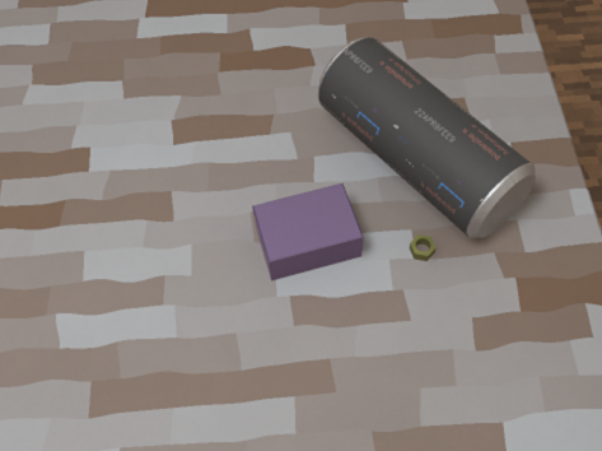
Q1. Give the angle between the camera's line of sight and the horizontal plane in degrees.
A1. 59

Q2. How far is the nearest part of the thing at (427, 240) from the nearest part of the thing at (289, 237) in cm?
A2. 3

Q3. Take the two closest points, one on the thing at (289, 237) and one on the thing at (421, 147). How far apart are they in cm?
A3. 3

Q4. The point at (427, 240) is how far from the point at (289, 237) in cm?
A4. 8

